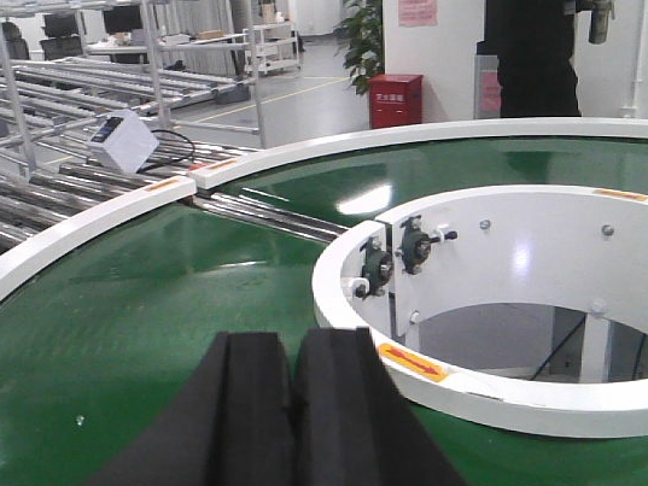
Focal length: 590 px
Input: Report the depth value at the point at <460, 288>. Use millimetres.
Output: 1094 millimeters
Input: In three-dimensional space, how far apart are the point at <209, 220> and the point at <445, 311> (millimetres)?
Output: 479 millimeters
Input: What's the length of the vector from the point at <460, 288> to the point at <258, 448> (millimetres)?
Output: 1036 millimeters
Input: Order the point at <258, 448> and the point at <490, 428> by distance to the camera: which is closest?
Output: the point at <258, 448>
